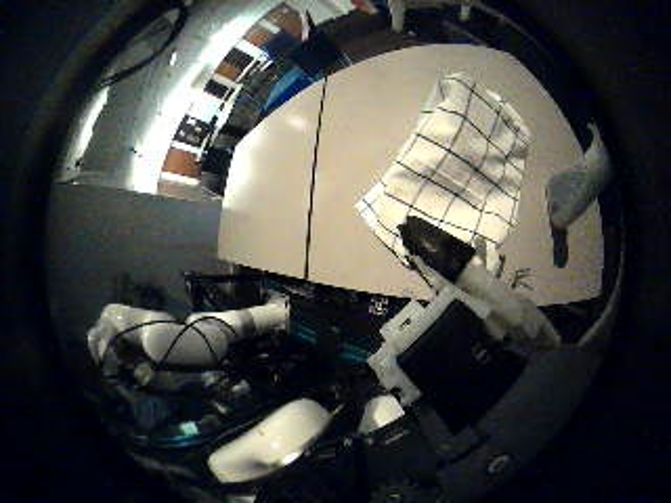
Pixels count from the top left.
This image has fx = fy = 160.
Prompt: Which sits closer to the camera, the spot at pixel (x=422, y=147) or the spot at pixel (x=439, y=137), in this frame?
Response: That's the spot at pixel (x=439, y=137).

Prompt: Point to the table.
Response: (x=273, y=177)

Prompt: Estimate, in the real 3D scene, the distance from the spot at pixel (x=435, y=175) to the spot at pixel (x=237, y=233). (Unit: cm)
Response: It's about 81.7 centimetres.

